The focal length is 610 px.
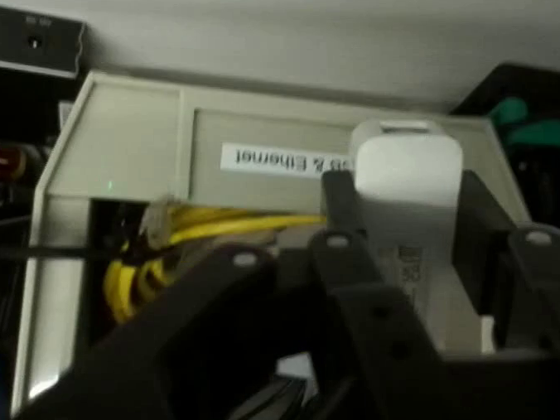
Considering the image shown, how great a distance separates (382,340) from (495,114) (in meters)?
0.266

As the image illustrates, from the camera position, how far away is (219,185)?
0.864ft

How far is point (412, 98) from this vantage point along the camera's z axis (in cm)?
33.1

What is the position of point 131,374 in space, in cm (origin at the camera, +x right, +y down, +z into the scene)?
(-2.1, 2.4, 8.9)

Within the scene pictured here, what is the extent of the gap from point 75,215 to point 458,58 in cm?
19.5

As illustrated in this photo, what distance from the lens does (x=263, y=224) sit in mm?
268

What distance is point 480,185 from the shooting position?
155mm

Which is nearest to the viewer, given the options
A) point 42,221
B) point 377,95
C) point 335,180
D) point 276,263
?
point 276,263

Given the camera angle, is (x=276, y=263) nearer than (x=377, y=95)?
Yes

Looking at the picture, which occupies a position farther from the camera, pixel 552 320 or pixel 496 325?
pixel 496 325

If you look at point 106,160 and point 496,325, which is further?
point 106,160

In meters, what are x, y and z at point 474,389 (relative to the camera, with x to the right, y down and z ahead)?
(0.028, 0.026, 0.087)

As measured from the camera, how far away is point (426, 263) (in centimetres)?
16.1

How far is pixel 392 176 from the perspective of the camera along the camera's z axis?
154 mm

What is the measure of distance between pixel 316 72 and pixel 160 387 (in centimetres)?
24.7

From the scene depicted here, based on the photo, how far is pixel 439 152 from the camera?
151 millimetres

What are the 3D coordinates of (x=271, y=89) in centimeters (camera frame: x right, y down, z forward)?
(-0.5, -6.5, 32.8)

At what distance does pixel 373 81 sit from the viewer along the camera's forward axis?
318 millimetres

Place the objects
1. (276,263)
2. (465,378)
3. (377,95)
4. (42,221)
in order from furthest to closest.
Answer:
(377,95), (42,221), (276,263), (465,378)

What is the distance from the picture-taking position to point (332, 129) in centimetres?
28.3

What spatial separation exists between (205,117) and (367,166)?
13.9 cm

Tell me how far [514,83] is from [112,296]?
0.226 m

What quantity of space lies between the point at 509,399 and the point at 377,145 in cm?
7.9
